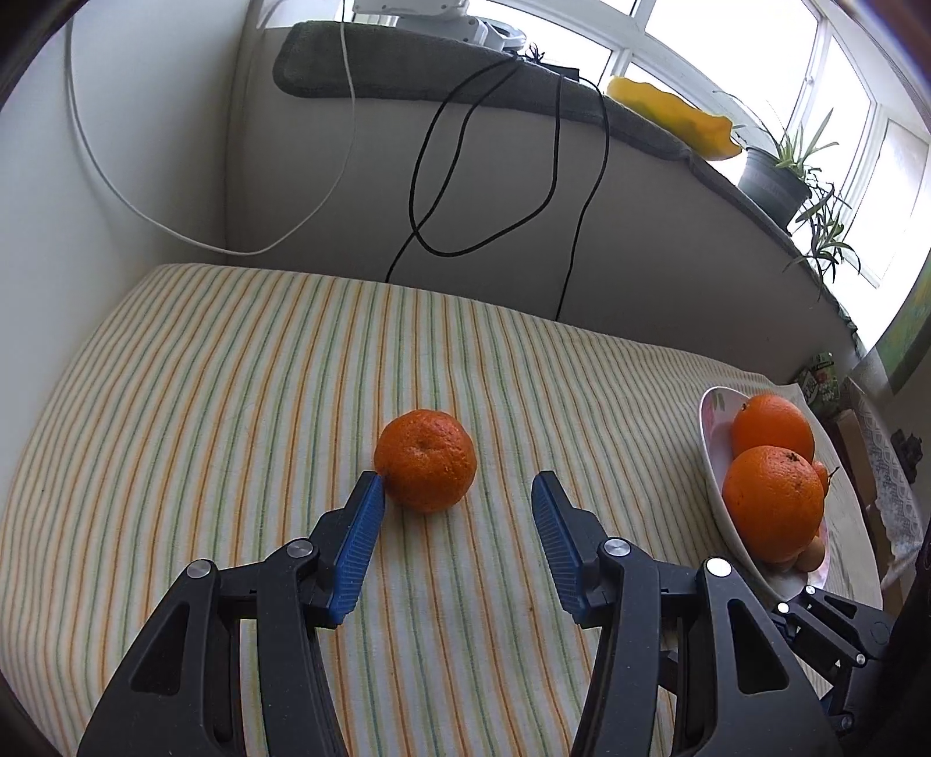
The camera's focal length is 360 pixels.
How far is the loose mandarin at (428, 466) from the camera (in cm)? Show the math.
Physical size ≈ 3.8 cm
Edge pixels: (402, 415), (450, 507)
Size in pixels = sqrt((450 - 402)^2 + (507 - 415)^2) = 104 px
Distance = focal length * physical size / size in pixels = 360 * 3.8 / 104 = 13.2 cm
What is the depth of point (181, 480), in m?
0.108
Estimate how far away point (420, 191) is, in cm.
29.2
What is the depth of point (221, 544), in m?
0.100
